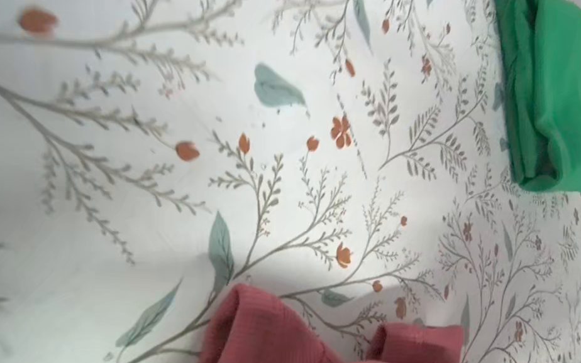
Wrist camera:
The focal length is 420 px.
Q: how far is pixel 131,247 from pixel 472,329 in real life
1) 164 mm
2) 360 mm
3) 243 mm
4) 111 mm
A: 3
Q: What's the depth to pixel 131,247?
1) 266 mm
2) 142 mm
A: 2
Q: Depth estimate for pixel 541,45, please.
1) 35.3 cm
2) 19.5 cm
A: 1
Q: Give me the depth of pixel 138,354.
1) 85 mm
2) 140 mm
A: 2
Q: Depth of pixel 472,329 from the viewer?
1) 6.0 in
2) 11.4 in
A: 2
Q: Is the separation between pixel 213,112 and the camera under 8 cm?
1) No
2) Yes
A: 1
